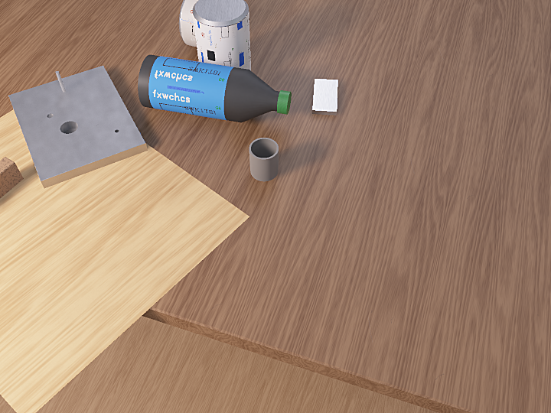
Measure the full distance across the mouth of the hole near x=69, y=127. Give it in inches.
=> 1 inch
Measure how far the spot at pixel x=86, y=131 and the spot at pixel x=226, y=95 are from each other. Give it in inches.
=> 7 inches
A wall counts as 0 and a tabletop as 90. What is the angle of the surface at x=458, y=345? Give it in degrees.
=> 90 deg
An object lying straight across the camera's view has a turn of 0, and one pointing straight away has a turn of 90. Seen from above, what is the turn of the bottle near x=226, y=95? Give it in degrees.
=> 13 deg
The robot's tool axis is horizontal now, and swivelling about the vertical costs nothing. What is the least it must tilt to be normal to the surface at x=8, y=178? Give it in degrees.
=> 0 deg
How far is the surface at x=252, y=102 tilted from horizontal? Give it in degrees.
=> 64 deg
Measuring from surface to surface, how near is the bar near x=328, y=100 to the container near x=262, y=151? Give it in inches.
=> 4 inches
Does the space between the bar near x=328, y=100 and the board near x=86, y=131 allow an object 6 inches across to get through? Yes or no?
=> yes
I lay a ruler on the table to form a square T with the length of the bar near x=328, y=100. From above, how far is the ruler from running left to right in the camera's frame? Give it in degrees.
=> 5 deg
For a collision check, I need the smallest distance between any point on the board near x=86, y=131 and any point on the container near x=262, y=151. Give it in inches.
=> 5 inches
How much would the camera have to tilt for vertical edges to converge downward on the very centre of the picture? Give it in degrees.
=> 37 deg
